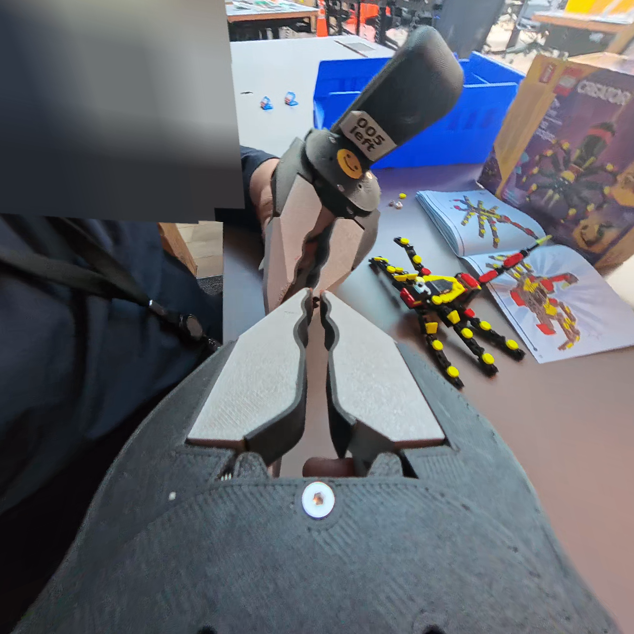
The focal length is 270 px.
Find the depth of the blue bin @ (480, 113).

The blue bin @ (480, 113) sits about 372 millimetres away.

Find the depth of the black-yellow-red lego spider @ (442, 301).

The black-yellow-red lego spider @ (442, 301) sits about 226 millimetres away.

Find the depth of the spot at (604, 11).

The spot at (604, 11) sits about 1455 millimetres away.

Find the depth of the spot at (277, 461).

The spot at (277, 461) sits about 175 millimetres away.

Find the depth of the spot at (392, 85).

The spot at (392, 85) sits about 160 millimetres away.

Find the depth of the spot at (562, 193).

The spot at (562, 193) sits about 287 millimetres away.

